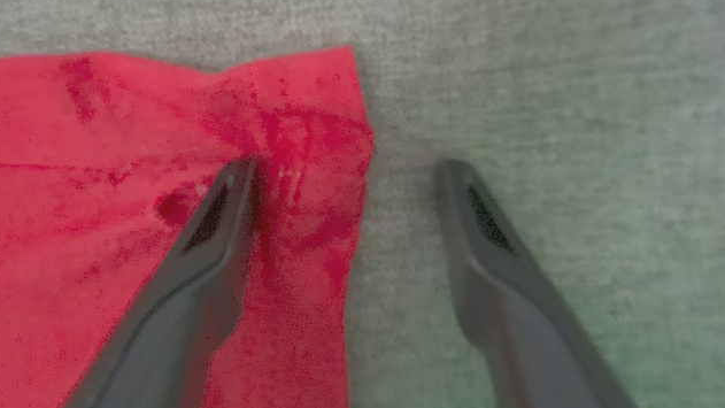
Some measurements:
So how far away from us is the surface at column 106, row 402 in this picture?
6.5 centimetres

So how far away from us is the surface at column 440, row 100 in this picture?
9.0 centimetres

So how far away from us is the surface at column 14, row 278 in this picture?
10.1 centimetres

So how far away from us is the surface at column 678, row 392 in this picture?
9.2 centimetres

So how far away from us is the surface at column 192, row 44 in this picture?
9.3 centimetres

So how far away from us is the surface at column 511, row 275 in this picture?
7.8 centimetres

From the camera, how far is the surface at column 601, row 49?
8.7 centimetres

